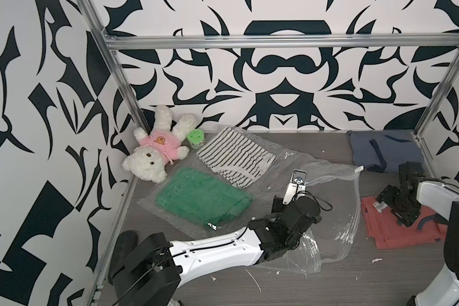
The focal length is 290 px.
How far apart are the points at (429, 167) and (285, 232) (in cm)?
83.6
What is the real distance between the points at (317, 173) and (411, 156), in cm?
39.2
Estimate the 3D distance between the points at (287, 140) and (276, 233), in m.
0.63
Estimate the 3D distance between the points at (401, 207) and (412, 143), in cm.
46.0
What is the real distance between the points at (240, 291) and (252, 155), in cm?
50.3
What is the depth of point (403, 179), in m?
0.82
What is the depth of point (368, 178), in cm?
109.3
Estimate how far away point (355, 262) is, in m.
0.88
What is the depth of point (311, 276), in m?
0.85
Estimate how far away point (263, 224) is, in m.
0.63
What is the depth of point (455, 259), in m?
0.51
